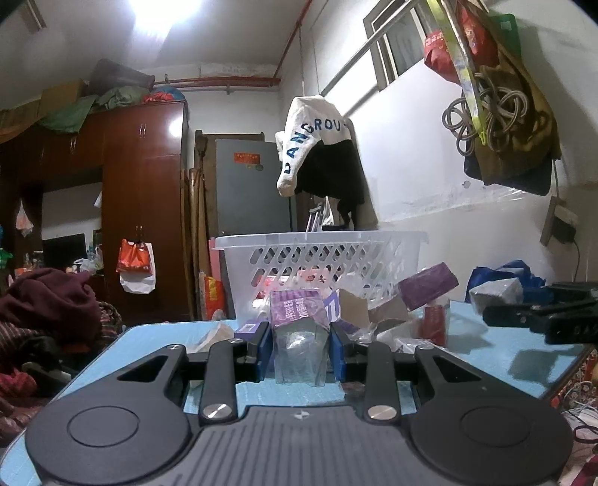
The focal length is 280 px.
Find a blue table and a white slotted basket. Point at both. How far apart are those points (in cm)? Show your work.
Blue table: at (149, 344), depth ~ 31.6 cm
White slotted basket: at (321, 261), depth ~ 32.9 cm
Difference across the image ~ 24.6 cm
Depth difference = 32.9 - 31.6 = 1.3 cm
Straight-line distance = sqrt(difference across the image**2 + depth difference**2) = sqrt(24.6**2 + 1.3**2) = 24.6 cm
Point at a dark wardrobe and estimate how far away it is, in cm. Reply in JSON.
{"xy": [142, 205], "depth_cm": 212.4}
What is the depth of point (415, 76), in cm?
93.1
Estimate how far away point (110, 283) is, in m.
2.054
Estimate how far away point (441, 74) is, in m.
0.626
